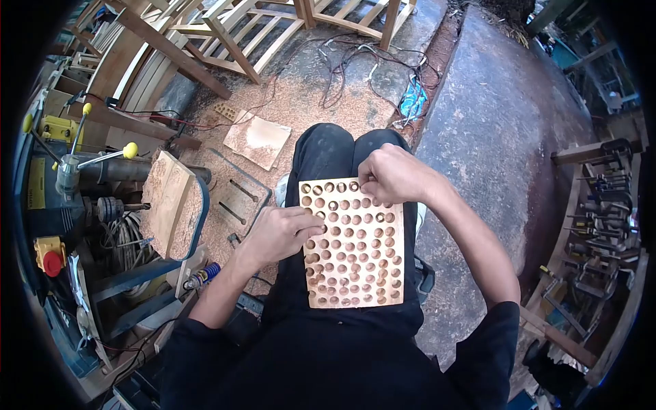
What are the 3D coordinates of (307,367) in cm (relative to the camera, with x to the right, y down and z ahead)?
(-5.4, 32.1, 30.7)

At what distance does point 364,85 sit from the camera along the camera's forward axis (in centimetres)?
82.4

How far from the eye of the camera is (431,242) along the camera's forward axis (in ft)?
2.621

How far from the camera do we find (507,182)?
76.3cm

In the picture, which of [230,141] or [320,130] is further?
[230,141]

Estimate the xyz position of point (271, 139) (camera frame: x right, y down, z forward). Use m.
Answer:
(-0.261, -0.246, 0.806)

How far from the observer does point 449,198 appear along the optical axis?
9.18 inches

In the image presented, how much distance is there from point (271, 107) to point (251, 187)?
36.5 centimetres

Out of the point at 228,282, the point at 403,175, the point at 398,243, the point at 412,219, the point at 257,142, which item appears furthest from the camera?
the point at 257,142

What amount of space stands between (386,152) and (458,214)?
0.405ft

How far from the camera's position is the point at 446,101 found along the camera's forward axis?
2.590ft

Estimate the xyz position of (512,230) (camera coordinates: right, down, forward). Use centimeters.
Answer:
(85.7, 14.6, 74.3)

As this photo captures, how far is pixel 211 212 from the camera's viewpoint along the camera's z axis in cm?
83.1

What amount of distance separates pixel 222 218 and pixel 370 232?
72.4 centimetres

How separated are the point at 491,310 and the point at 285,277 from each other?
0.378 m

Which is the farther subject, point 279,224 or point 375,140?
point 375,140

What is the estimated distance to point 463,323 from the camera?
0.775m

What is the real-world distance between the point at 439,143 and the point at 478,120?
0.899ft

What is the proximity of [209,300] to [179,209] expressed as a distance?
0.259 meters

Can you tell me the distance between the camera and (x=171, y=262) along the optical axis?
2.038 feet

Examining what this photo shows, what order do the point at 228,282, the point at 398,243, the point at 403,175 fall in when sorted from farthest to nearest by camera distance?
1. the point at 398,243
2. the point at 228,282
3. the point at 403,175

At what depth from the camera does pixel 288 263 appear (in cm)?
38.6
